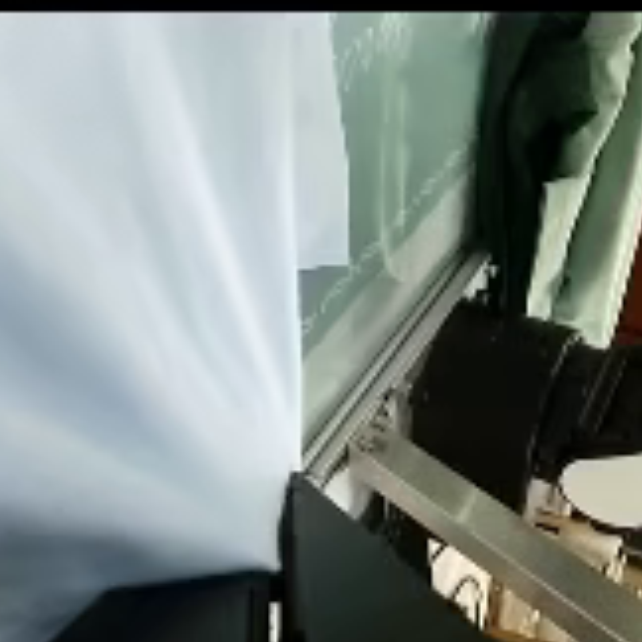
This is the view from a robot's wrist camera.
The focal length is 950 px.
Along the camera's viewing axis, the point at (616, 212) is 599 millimetres out.
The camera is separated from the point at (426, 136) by 490 millimetres.
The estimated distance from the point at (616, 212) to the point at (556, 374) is 141 millimetres.
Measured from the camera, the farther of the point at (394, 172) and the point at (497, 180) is the point at (497, 180).
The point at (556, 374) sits 512 millimetres from the camera.
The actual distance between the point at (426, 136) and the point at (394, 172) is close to 38 millimetres.
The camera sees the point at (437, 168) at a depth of 519 millimetres.
